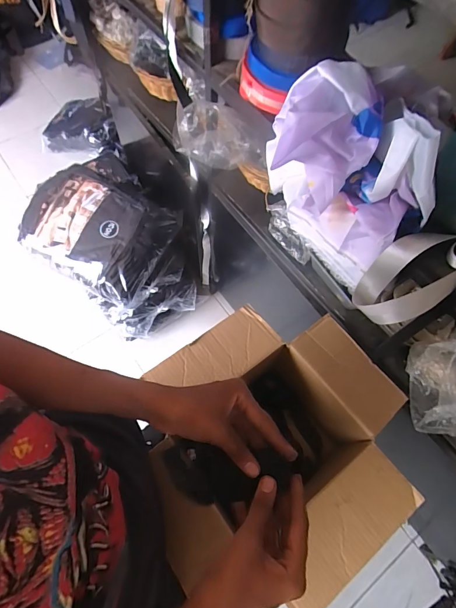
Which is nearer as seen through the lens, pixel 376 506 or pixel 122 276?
pixel 376 506

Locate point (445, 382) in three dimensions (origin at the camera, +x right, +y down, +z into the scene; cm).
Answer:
(36.0, 13.0, 59.5)

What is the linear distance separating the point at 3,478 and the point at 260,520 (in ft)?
0.712

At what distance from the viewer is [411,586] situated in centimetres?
107.6

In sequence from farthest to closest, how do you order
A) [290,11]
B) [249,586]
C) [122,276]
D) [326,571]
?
[122,276], [326,571], [290,11], [249,586]

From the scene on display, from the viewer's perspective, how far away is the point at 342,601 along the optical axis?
3.538 ft

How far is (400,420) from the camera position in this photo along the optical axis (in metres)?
1.019

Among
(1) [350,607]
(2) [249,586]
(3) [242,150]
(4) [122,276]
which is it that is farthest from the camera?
(1) [350,607]

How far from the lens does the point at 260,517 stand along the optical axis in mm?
332

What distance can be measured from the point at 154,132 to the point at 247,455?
920 mm

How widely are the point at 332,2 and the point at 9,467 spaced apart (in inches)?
24.88

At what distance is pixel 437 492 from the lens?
102.1 cm

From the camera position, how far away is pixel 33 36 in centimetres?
194.5

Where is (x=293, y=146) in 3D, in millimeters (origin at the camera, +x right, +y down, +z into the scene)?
(85, -205, 468)

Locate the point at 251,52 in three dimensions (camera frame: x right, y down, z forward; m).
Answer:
(0.036, -0.398, 0.568)

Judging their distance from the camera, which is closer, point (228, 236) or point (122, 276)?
point (122, 276)

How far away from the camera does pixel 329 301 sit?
759mm

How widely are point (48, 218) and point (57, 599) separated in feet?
3.119

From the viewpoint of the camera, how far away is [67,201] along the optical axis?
3.317 ft

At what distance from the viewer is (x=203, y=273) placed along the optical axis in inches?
52.01

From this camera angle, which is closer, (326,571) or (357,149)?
(357,149)

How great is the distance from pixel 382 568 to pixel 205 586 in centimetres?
110.6

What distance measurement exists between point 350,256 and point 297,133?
0.207 meters
